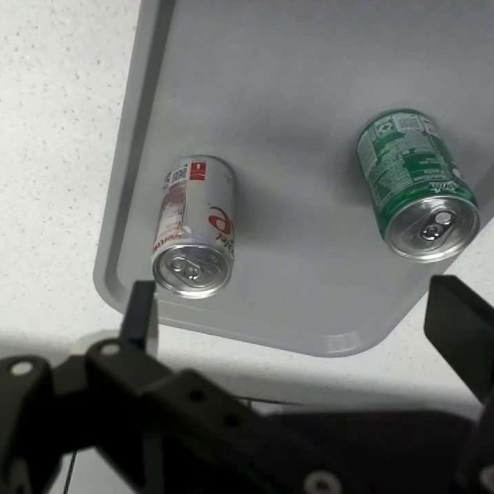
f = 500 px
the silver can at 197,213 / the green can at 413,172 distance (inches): 5.4
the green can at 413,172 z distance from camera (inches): 12.0
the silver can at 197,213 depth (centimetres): 33.7
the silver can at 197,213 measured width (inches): 2.1
